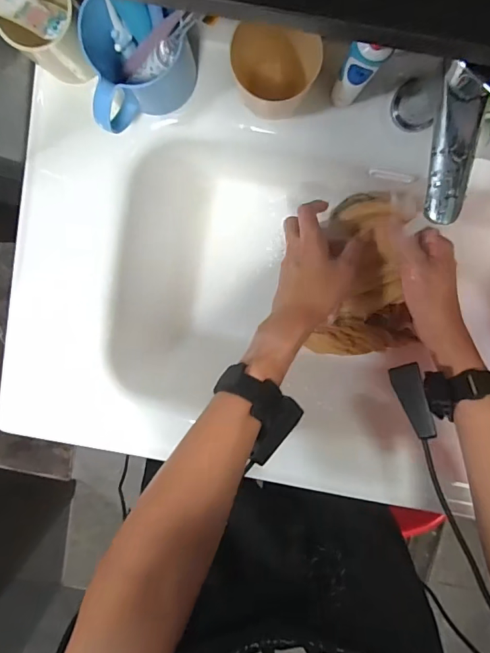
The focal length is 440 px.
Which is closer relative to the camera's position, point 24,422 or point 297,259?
point 297,259

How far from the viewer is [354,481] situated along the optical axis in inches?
20.37

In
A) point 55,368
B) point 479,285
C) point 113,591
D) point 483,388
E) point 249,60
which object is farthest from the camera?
point 479,285

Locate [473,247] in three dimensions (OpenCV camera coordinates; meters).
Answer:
(0.317, -0.110, 0.617)

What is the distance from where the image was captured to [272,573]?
46.4 centimetres

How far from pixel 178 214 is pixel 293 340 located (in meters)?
0.259

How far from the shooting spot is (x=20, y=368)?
1.724 ft

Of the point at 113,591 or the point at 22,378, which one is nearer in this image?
the point at 113,591

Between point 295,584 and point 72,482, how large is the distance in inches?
43.85

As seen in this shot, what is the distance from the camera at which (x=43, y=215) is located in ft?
1.630

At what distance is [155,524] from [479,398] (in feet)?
0.962

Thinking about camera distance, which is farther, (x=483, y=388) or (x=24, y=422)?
(x=24, y=422)

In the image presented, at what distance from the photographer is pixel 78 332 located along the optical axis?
1.832ft

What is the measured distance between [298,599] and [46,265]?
0.455m

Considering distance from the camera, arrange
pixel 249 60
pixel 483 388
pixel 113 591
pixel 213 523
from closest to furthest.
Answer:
pixel 113 591
pixel 213 523
pixel 483 388
pixel 249 60

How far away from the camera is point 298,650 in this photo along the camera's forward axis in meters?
0.304

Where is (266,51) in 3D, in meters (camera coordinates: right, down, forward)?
(0.021, -0.275, 0.435)

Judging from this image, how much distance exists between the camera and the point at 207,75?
47.2 cm

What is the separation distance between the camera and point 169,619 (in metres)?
0.288

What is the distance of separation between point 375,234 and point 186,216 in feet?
0.785

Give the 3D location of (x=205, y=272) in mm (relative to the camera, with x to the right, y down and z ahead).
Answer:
(-56, -76, 613)

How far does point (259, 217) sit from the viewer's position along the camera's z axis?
23.79 inches

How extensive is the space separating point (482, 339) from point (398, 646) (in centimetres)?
39.4
